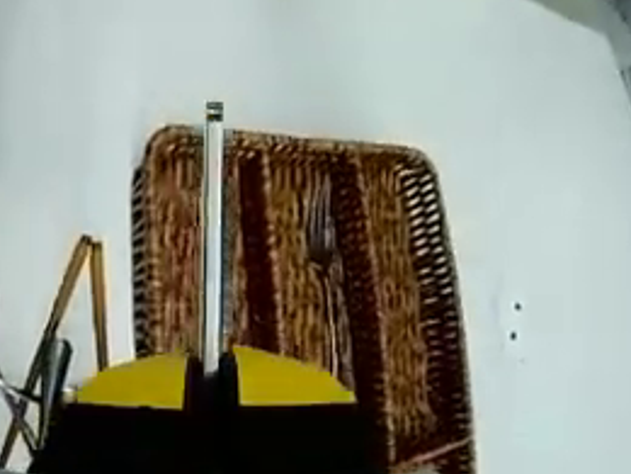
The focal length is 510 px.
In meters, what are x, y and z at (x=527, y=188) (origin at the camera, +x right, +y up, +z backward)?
(0.271, 0.048, -0.612)

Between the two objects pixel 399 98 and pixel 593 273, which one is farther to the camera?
pixel 593 273

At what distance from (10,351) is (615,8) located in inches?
179.07

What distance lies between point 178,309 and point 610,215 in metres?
0.676

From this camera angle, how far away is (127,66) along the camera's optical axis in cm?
38.1

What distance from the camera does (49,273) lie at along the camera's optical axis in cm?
31.6

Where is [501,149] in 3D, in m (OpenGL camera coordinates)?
(0.232, 0.096, -0.601)

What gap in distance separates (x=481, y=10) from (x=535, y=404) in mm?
536

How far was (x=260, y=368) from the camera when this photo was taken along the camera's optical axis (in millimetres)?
109

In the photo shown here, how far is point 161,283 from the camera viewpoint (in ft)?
1.144

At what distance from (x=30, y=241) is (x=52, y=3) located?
0.684 ft

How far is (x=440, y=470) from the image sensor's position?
0.412 meters

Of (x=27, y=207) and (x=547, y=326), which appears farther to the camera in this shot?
(x=547, y=326)

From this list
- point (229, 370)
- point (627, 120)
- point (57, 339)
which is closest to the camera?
point (229, 370)

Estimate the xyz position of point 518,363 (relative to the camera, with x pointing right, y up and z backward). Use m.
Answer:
(0.226, -0.146, -0.527)

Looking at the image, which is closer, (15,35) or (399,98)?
(15,35)

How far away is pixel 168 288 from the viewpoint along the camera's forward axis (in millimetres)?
352

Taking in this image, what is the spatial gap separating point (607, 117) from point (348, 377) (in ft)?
2.374

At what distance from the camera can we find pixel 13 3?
33.8cm

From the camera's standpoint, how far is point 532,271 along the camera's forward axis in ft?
1.889

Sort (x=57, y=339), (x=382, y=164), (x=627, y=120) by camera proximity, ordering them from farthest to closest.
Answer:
(x=627, y=120) → (x=382, y=164) → (x=57, y=339)

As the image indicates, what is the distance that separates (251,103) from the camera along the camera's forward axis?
43.4 centimetres

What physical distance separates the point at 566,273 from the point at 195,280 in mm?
484
